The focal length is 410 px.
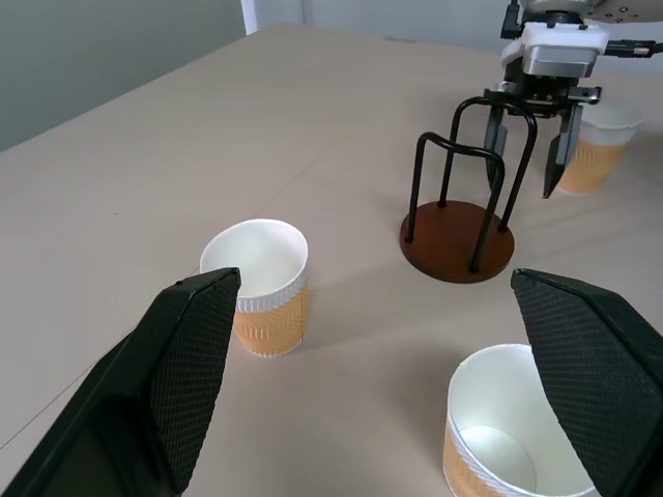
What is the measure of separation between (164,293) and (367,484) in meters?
0.229

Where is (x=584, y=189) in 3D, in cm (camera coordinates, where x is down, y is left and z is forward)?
(-6.5, -26.7, 42.3)

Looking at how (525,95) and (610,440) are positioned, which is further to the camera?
(525,95)

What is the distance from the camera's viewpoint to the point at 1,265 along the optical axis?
411 mm

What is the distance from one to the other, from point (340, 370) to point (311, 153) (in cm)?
29.4

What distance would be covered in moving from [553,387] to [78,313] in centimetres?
39.0

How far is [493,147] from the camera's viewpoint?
347mm

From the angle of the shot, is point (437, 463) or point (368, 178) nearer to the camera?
point (437, 463)

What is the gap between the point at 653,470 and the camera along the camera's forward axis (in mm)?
61

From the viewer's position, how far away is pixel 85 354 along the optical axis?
0.331m

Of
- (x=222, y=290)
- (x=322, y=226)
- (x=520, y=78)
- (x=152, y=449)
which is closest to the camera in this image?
(x=152, y=449)

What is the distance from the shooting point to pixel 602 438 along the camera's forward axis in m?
0.070

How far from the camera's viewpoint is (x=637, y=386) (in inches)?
2.45

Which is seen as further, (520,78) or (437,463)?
(520,78)

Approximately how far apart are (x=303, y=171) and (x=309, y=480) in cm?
33.3

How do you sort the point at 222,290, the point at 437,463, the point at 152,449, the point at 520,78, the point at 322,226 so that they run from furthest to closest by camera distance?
the point at 322,226, the point at 520,78, the point at 437,463, the point at 222,290, the point at 152,449

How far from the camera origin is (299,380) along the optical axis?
12.06 inches

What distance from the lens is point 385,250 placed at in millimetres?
391

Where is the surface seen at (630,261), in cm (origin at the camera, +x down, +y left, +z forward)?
(0.9, -26.9, 36.0)

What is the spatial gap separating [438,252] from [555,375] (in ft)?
0.959

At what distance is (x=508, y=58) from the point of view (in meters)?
0.324

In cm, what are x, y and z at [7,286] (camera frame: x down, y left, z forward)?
(3.4, 31.5, 39.1)

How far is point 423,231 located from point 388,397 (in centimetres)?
16.5
